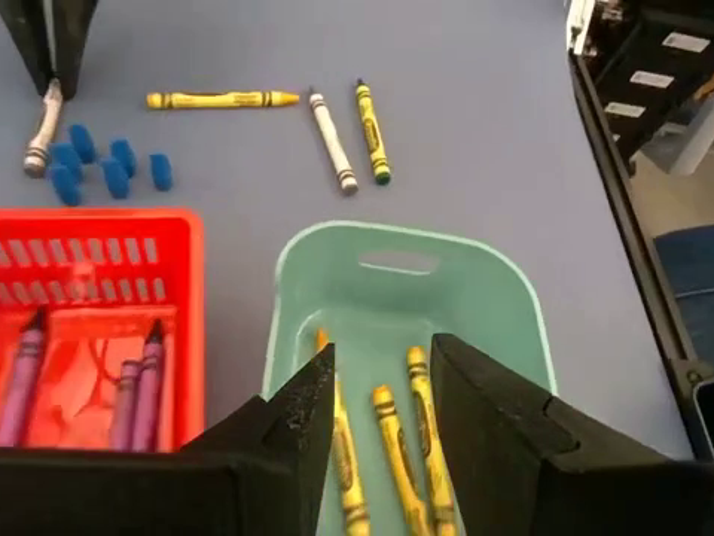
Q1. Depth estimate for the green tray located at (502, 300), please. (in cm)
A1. 20.5 cm.

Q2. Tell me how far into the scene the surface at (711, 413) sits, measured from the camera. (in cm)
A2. 23.5 cm.

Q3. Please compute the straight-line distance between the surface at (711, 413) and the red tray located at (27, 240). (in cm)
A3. 30.9 cm.

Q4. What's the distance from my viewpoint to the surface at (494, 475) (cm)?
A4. 7.3 cm.

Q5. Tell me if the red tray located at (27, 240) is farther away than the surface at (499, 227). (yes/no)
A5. No.

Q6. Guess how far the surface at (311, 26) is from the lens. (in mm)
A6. 353 mm.

